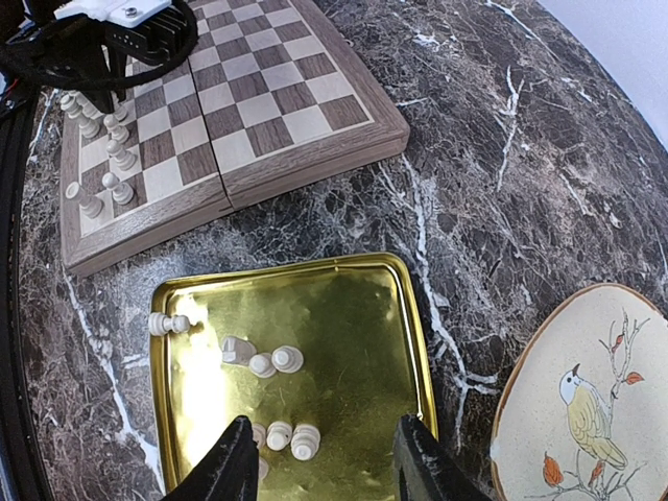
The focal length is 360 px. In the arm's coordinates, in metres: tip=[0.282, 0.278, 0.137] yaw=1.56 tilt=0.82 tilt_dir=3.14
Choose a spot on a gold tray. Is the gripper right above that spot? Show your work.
Gold tray: at (347, 310)
Where the gripper would land: (327, 407)
Offset right in the picture ≈ 0.012 m
Offset up in the picture ≈ 0.062 m
Picture right, in the arm's axes = (cos(yaw), sin(yaw)) = (cos(1.56), sin(1.56)) = (0.011, 1.000)
Picture up, in the arm's axes = (-sin(yaw), cos(yaw)) = (-1.000, 0.011)
Move = offset right × picture right + offset up × picture up = 0.012 × (0.011, 1.000) + 0.062 × (-1.000, 0.011) = (-0.062, 0.013) m
New position = tip + move = (0.282, 0.278) + (-0.062, 0.013) = (0.220, 0.291) m
Length of the move = √((-0.062)² + 0.013²) = 0.063 m
Lined up (within 0.02 m)? 0.063 ≥ 0.02, so no
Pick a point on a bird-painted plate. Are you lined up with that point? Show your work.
Bird-painted plate: at (580, 430)
Where the gripper would land: (327, 407)
Offset right in the picture ≈ 0.178 m
Offset up in the picture ≈ -0.036 m
Picture right, in the arm's axes = (cos(yaw), sin(yaw)) = (cos(1.56), sin(1.56)) = (0.011, 1.000)
Picture up, in the arm's axes = (-sin(yaw), cos(yaw)) = (-1.000, 0.011)
Move = offset right × picture right + offset up × picture up = 0.178 × (0.011, 1.000) + (-0.036) × (-1.000, 0.011) = (0.038, 0.178) m
New position = tip + move = (0.282, 0.278) + (0.038, 0.178) = (0.320, 0.456) m
Length of the move = √(0.038² + 0.178²) = 0.182 m
Lined up (within 0.02 m)? 0.182 ≥ 0.02, so no
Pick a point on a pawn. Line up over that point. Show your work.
Pawn: at (121, 190)
Where the gripper would land: (327, 407)
Offset right in the picture ≈ -0.150 m
Offset up in the picture ≈ 0.139 m
Picture right, in the arm's axes = (cos(yaw), sin(yaw)) = (cos(1.56), sin(1.56)) = (0.011, 1.000)
Picture up, in the arm's axes = (-sin(yaw), cos(yaw)) = (-1.000, 0.011)
Move = offset right × picture right + offset up × picture up = -0.150 × (0.011, 1.000) + 0.139 × (-1.000, 0.011) = (-0.141, -0.148) m
New position = tip + move = (0.282, 0.278) + (-0.141, -0.148) = (0.141, 0.130) m
Length of the move = √((-0.141)² + (-0.148)²) = 0.204 m
Lined up to begin with (within 0.02 m)? 0.204 ≥ 0.02, so no
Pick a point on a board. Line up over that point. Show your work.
Board: at (272, 109)
Where the gripper would land: (327, 407)
Offset right in the picture ≈ -0.041 m
Offset up in the picture ≈ 0.214 m
Picture right, in the arm's axes = (cos(yaw), sin(yaw)) = (cos(1.56), sin(1.56)) = (0.011, 1.000)
Picture up, in the arm's axes = (-sin(yaw), cos(yaw)) = (-1.000, 0.011)
Move = offset right × picture right + offset up × picture up = -0.041 × (0.011, 1.000) + 0.214 × (-1.000, 0.011) = (-0.214, -0.039) m
New position = tip + move = (0.282, 0.278) + (-0.214, -0.039) = (0.068, 0.239) m
Length of the move = √((-0.214)² + (-0.039)²) = 0.218 m
Lined up to begin with (within 0.02 m)? 0.218 ≥ 0.02, so no
